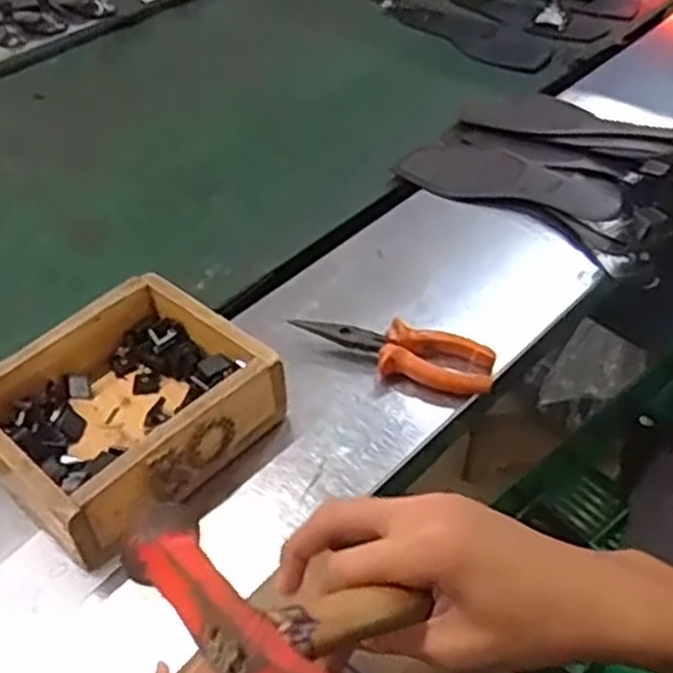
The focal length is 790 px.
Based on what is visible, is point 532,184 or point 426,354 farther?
point 532,184

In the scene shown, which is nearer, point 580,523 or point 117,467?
point 117,467

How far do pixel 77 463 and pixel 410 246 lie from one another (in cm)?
36.0

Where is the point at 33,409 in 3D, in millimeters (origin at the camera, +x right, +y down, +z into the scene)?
(-214, 52, 544)

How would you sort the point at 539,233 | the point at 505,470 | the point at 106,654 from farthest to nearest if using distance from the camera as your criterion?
the point at 505,470
the point at 539,233
the point at 106,654

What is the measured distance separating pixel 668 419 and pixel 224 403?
54.1 centimetres

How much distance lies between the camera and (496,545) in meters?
0.344

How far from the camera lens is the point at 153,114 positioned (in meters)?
0.944

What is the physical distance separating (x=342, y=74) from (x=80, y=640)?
0.734 m

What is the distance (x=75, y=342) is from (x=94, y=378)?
0.103 feet

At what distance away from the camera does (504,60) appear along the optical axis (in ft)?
3.301

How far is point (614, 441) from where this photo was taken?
85.4 cm

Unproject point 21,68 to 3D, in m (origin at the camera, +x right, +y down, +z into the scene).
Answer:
(-0.426, -0.364, 1.040)

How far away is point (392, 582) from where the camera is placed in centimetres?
34.3

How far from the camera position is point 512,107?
86.7cm

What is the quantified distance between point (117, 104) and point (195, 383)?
54.3 centimetres

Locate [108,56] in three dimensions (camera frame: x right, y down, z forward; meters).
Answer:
(-0.295, -0.363, 1.001)

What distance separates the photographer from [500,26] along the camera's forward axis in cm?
105.5

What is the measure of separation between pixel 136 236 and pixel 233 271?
0.392ft

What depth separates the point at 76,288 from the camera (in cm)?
72.0

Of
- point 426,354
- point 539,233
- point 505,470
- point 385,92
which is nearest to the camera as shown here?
point 426,354

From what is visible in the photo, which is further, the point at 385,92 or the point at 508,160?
the point at 385,92

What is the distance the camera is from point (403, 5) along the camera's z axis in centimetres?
110.9
